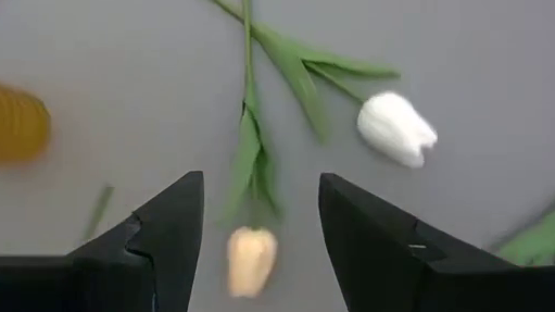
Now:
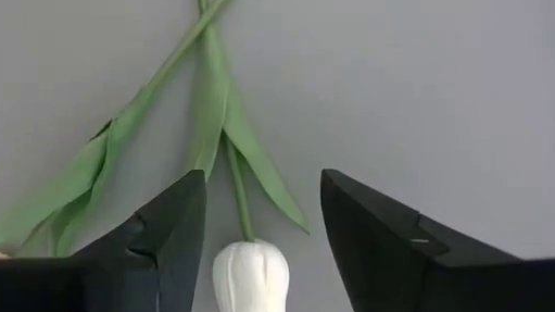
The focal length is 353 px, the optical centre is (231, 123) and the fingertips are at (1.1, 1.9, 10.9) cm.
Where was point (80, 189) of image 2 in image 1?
[256, 148]
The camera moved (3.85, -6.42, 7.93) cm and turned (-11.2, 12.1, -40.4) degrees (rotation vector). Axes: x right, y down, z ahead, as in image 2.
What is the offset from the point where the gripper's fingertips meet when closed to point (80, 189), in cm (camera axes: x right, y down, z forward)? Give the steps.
Same point in image 1: (256, 148)
Lens distortion: small
Corrected for the turn = (256, 148) rotated by (11.2, -12.1, 40.4) degrees = (188, 69)
Disparity in y = 69 - 189 = -120 px
Pixels from centre = 69 - 123 = -54 px
Depth = (focal length · move down - pixels from centre · move ahead) / disparity = (353 · (-6.42) - (-54) · 7.93) / (-120) = (-2266.26 - (-428.22)) / (-120) = -1838.04 / (-120) = 15.3 cm
Right of the camera = (x - centre x) · depth / focal length = (80 - 231) · 15.3 / 353 = -6.5 cm
Down from the camera = (y - centre y) · depth / focal length = (189 - 123) · 15.3 / 353 = 2.9 cm
Offset = (right, down, depth) - fingertips = (-6.5, 2.9, 15.3) - (1.1, 1.9, 10.9) = (-7.6, 1.0, 4.4) cm
Would the fingertips close on that exact spot? no
